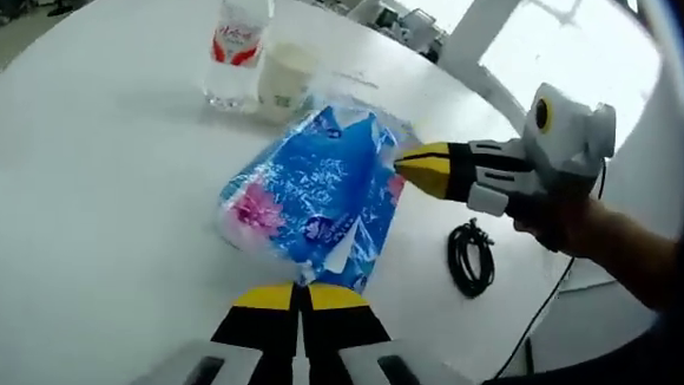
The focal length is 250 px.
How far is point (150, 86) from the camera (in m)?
0.253
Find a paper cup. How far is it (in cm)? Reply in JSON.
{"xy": [290, 65], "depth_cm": 24.9}
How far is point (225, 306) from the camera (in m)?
0.154
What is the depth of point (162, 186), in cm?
19.2
